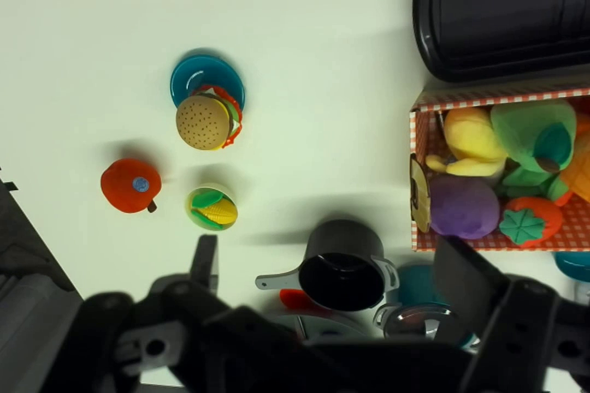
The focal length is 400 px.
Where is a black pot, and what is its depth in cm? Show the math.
Location: (345, 276)
Opposite edges: (306, 248), (358, 310)
Size in the image = √((358 − 306)² + (310 − 248)²) = 81 px
Real size ≈ 11.9 cm
Distance from the camera = focal length × real size / size in the image = 400 × 11.9 / 81 = 58.8 cm
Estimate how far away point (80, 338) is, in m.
0.095
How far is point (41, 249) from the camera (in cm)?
221.0
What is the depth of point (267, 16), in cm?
44.5
